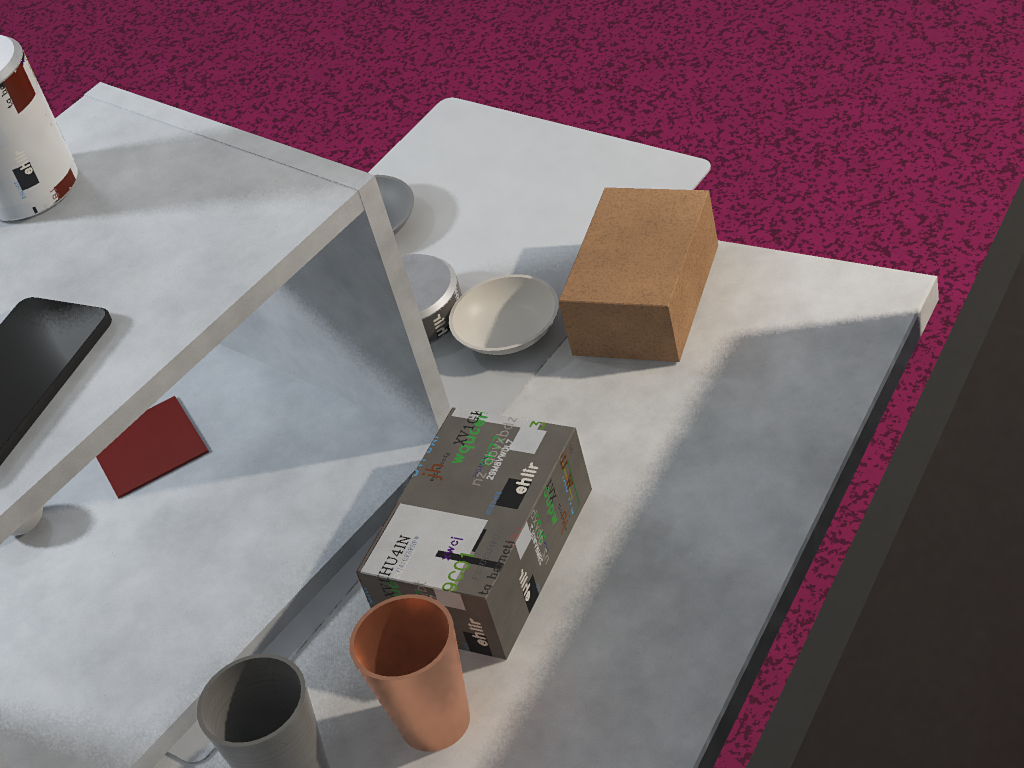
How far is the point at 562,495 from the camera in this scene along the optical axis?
129.9cm

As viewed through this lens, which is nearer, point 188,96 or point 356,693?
point 356,693

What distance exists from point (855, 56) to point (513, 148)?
1.167 m

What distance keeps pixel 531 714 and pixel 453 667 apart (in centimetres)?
7.9

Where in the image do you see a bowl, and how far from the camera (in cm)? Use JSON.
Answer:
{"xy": [504, 314], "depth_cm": 149.8}

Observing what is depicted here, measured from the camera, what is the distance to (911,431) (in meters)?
1.016

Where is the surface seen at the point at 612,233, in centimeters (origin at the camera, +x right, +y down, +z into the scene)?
(7.9, -11.8, 145.5)

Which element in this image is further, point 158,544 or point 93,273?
point 158,544

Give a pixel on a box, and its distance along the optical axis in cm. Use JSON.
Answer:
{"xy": [481, 524], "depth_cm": 125.5}

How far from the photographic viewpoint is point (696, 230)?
1.442 meters

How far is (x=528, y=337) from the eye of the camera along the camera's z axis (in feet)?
4.829

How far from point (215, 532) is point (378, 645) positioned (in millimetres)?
225

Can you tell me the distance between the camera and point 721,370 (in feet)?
4.622

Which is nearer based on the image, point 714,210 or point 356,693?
point 356,693

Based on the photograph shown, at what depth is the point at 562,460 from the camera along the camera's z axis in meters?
1.290

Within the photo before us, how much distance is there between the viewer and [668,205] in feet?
4.809

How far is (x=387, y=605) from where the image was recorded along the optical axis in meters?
1.189

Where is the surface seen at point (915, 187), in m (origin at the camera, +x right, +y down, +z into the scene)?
(0.534, -0.260, 2.451)

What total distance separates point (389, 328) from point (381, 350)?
34 millimetres
